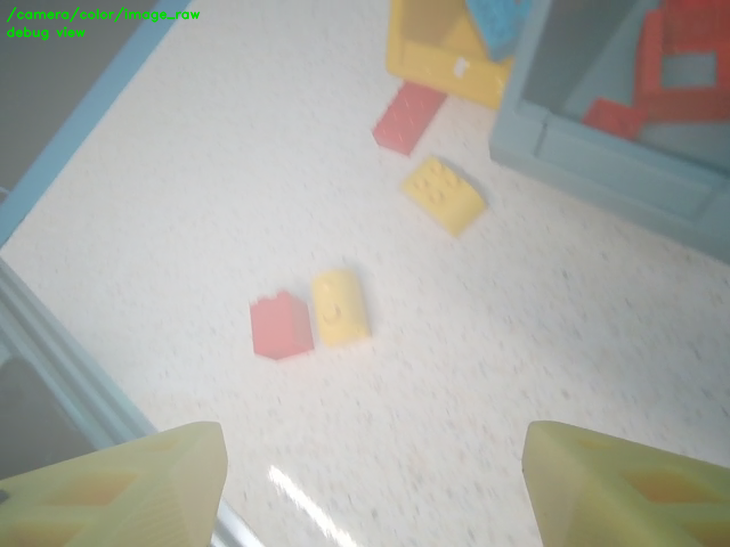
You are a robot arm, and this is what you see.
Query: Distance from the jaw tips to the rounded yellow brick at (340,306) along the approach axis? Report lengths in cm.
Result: 19.1 centimetres
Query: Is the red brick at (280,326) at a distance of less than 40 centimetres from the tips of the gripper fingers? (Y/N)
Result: Y
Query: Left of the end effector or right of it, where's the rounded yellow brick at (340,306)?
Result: left
